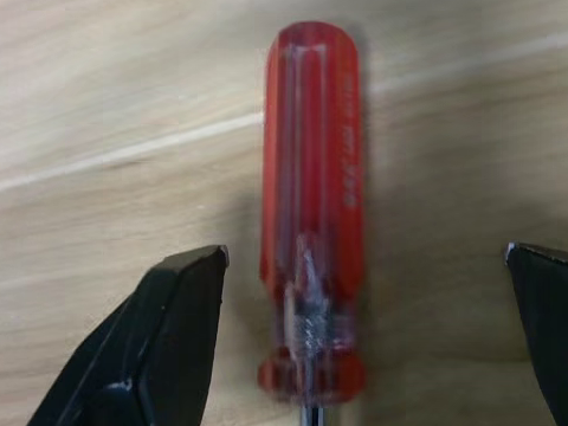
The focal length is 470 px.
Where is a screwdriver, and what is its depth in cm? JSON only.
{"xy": [312, 243], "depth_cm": 10.2}
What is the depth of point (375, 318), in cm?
10.9
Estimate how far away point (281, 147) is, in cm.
11.0
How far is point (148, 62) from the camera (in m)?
0.150
